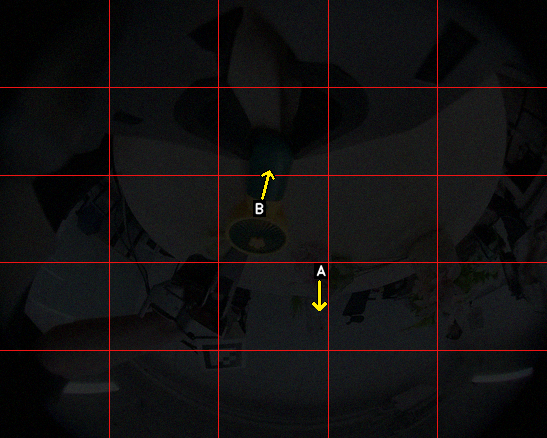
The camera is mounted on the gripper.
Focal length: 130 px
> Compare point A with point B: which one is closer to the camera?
point B
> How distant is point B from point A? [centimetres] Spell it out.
two hundred seventy-one centimetres
